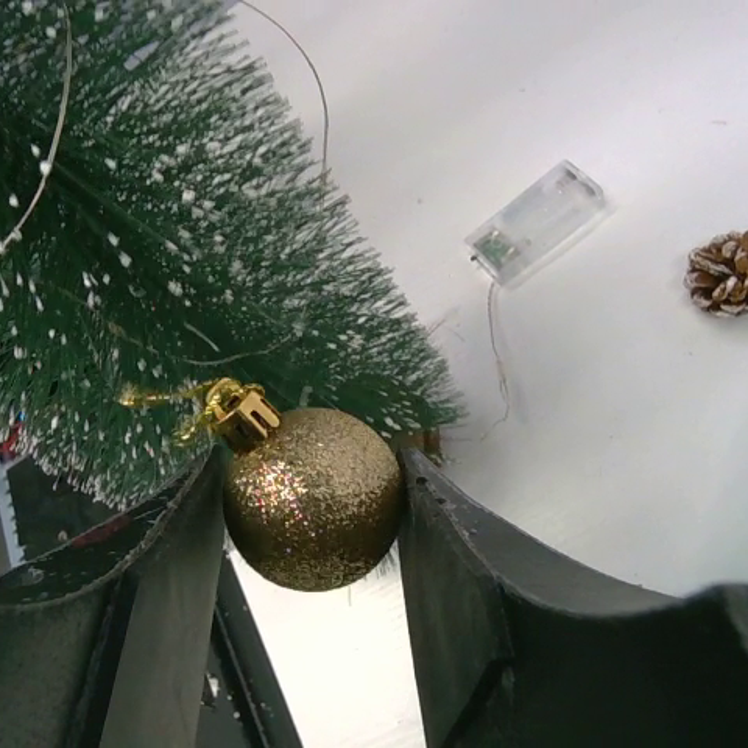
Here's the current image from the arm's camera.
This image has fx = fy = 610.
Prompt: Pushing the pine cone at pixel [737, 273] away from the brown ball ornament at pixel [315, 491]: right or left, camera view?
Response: right

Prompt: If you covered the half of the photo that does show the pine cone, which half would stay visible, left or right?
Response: left

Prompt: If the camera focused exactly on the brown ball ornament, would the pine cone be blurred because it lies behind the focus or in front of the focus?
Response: behind the focus

